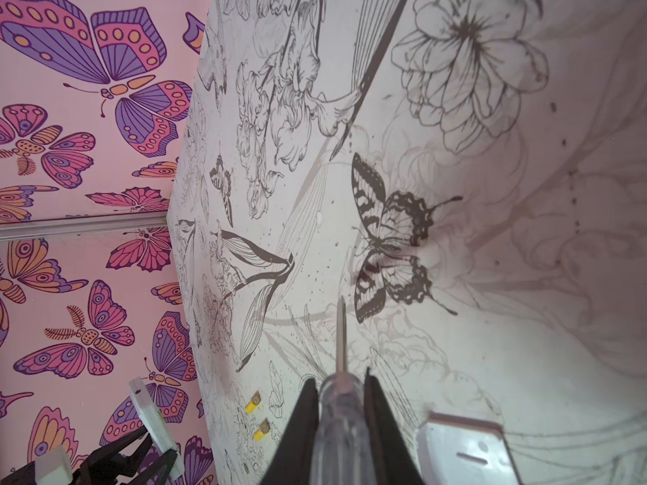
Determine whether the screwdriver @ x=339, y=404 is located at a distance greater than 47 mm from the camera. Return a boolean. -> True
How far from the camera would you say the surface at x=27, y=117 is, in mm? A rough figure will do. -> Roughly 428 mm
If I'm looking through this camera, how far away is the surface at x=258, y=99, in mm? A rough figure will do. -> Roughly 235 mm
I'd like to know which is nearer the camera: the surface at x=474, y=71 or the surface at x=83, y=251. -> The surface at x=474, y=71
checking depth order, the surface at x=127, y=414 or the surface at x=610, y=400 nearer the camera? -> The surface at x=610, y=400
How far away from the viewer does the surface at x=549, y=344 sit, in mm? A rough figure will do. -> Roughly 88 mm
